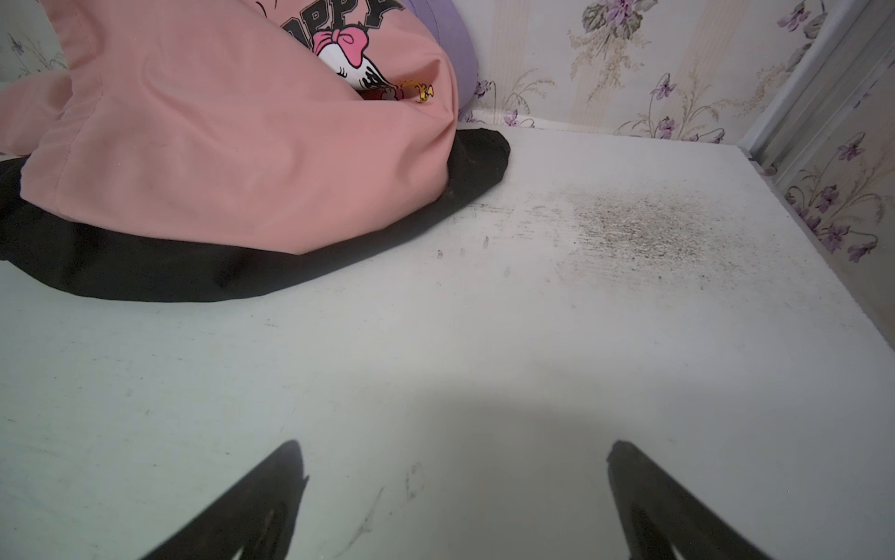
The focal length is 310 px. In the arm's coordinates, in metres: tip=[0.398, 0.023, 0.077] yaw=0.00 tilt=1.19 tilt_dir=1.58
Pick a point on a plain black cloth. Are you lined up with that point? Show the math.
Plain black cloth: at (91, 261)
Going straight down, the gripper lands at: (450, 499)
Gap right in the image ≈ -0.249 m
Gap up in the image ≈ 0.130 m
Image right, in the arm's axes = (cos(yaw), sin(yaw)) = (cos(0.00), sin(0.00)) = (1.000, 0.000)
Image up, in the arm's axes = (-sin(yaw), cos(yaw)) = (0.000, 1.000)
Move = gap right · image right + gap up · image up = -0.249 · (1.000, 0.000) + 0.130 · (0.000, 1.000) = (-0.249, 0.130) m
New position = tip + move = (0.398, 0.023) + (-0.249, 0.130) = (0.149, 0.153) m
Length of the move = √((-0.249)² + 0.130²) = 0.281 m
Lined up (within 0.02 m)? 0.281 ≥ 0.02, so no
